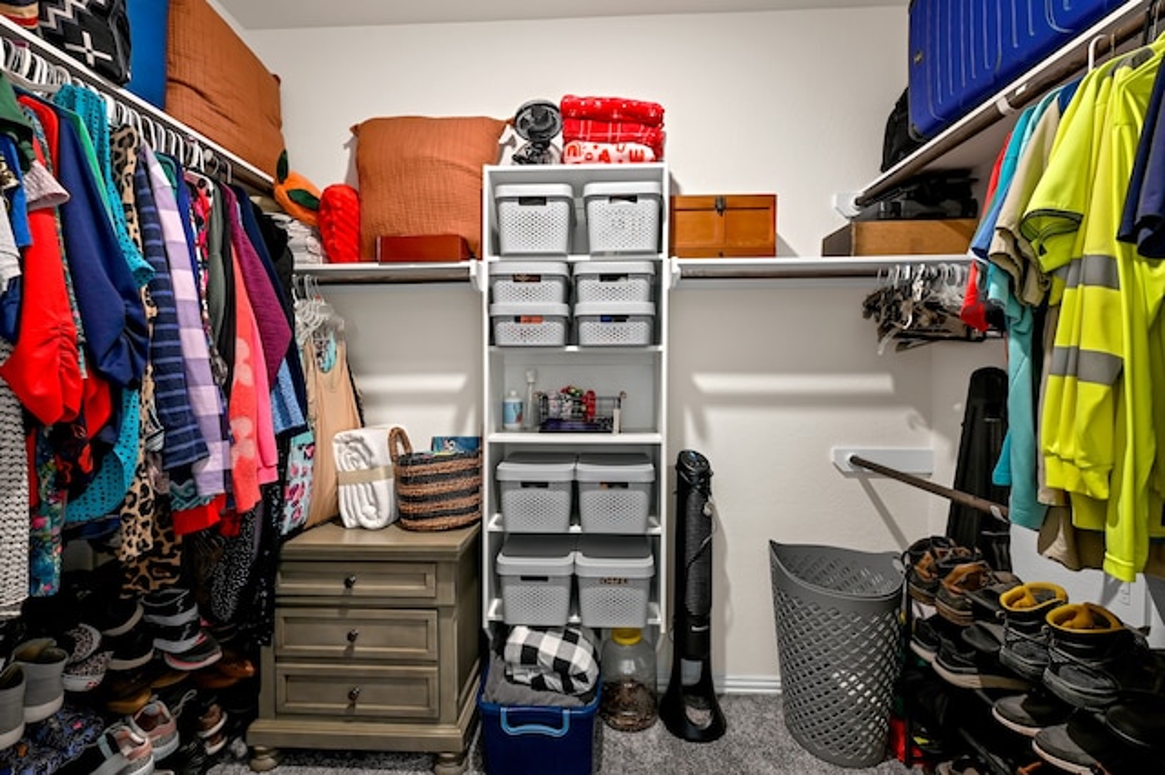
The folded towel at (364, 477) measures 0.2m across.
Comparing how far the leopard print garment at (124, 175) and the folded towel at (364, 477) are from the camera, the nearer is the leopard print garment.
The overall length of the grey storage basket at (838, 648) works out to 0.7m.
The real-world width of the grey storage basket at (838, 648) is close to 0.4m.
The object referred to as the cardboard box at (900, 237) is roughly 0.5m long.
